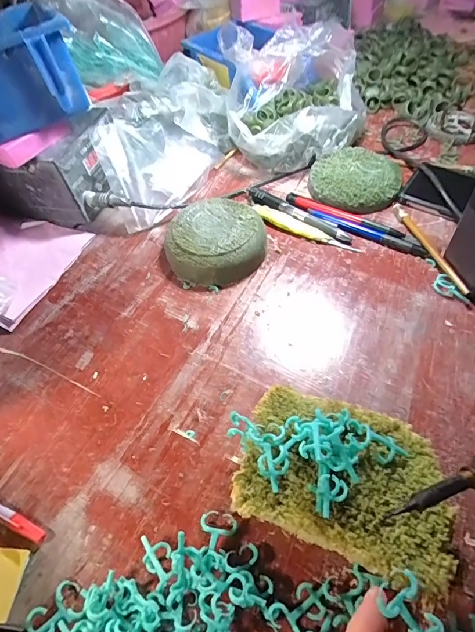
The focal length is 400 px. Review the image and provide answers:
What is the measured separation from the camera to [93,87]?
1.772 ft

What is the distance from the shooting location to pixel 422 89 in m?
0.582

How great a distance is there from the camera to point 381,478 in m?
0.247

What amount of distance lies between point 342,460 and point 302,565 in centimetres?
7.8

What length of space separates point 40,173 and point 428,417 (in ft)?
1.438

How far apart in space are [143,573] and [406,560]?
0.164m

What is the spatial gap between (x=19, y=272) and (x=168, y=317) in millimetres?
184

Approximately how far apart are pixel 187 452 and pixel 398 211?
0.343m

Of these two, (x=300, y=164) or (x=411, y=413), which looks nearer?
(x=411, y=413)

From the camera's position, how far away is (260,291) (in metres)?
0.398

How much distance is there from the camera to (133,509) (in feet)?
0.931

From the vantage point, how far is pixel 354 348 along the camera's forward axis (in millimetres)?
351

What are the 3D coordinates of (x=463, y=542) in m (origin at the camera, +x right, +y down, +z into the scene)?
(0.147, 0.148, 0.257)

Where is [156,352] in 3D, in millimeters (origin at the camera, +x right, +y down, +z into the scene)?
(-74, 33, 363)

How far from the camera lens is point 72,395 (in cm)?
34.3

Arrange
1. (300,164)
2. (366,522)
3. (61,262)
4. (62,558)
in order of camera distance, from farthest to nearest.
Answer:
(300,164) > (61,262) > (62,558) > (366,522)

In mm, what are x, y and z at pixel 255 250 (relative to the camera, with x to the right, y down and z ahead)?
(19, -66, 402)

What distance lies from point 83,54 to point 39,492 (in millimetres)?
536

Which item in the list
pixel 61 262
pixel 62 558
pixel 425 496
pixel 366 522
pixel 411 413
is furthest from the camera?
pixel 61 262

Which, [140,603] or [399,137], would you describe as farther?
[399,137]

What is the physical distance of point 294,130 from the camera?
18.49 inches

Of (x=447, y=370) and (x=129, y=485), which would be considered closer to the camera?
(x=129, y=485)

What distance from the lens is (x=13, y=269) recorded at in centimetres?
43.5
